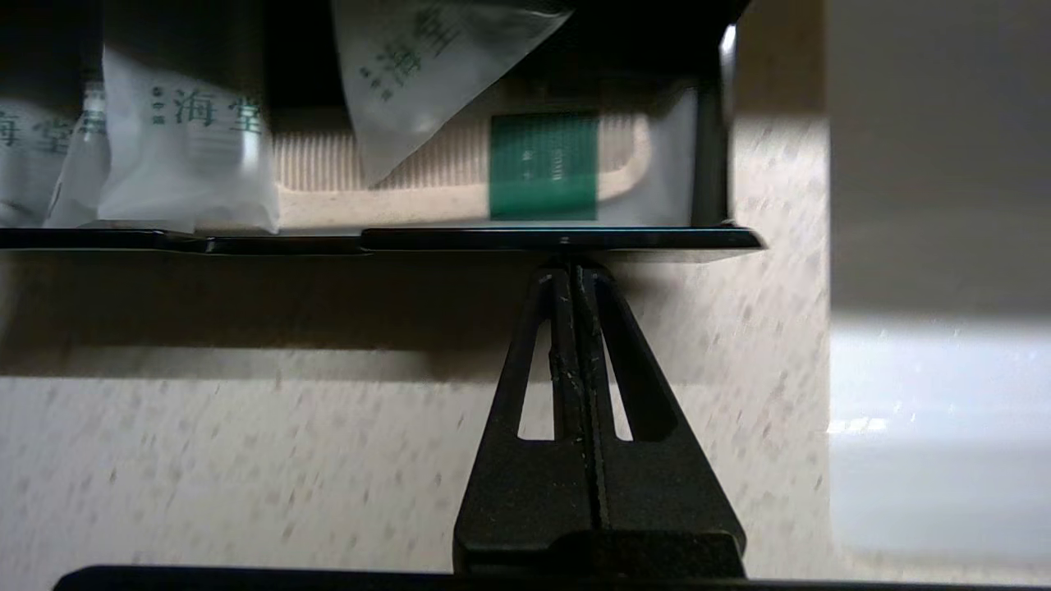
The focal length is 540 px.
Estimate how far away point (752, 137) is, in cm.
16.5
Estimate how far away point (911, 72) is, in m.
0.288
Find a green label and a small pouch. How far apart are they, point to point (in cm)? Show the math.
Green label: at (542, 164), depth: about 15.1 cm
Small pouch: at (426, 57), depth: about 13.2 cm
Difference across the image: about 3.6 cm
Depth difference = 15.1 - 13.2 = 1.9 cm
Straight-line distance = sqrt(difference across the image^2 + depth difference^2) = sqrt(3.6^2 + 1.9^2) = 4.1 cm
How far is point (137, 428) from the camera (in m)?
0.170
